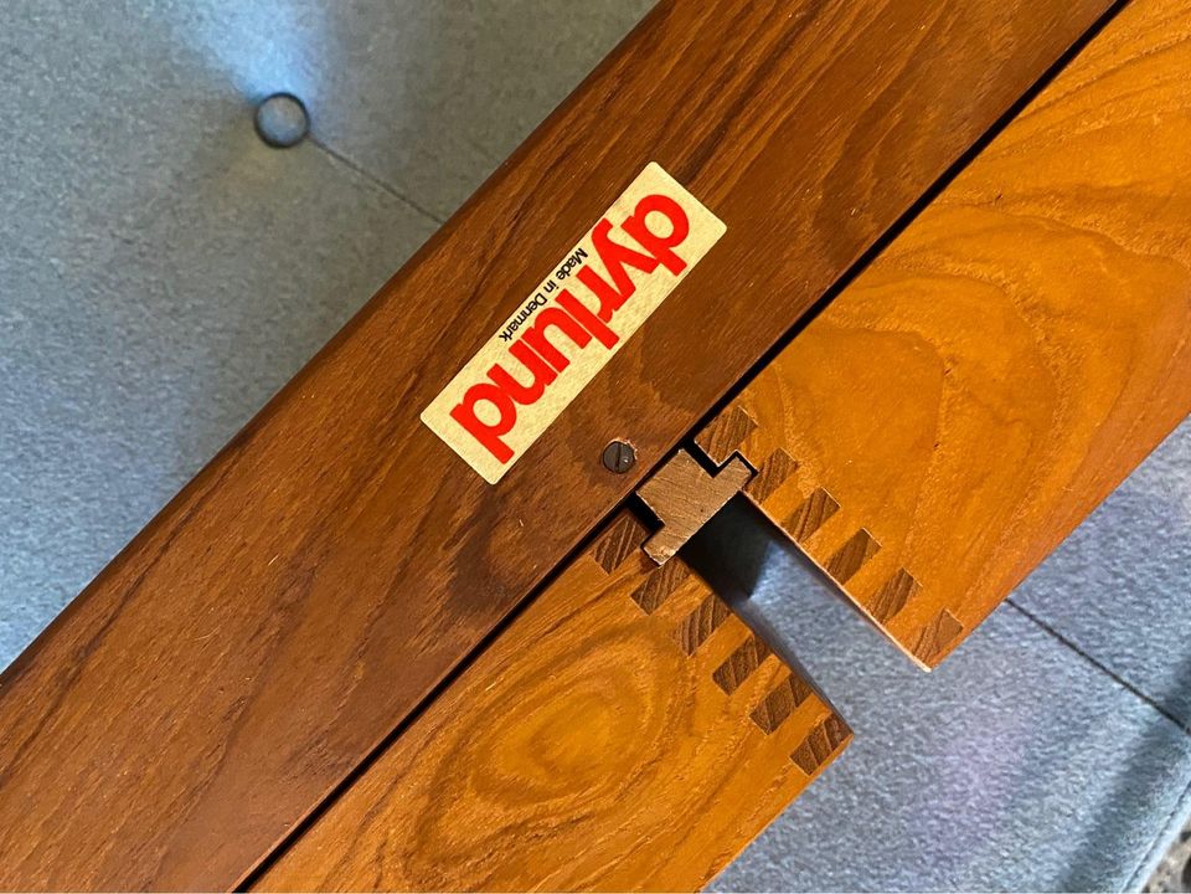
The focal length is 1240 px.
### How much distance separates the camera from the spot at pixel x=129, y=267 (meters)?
About 0.304 m.

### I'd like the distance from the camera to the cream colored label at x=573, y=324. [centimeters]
About 21.5 cm.

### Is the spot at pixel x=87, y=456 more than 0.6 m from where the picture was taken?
No.

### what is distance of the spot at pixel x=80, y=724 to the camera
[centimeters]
About 22.1 cm.

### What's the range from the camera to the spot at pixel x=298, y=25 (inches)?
About 11.9 in.

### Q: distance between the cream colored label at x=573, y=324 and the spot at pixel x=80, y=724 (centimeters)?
About 11.3 cm.

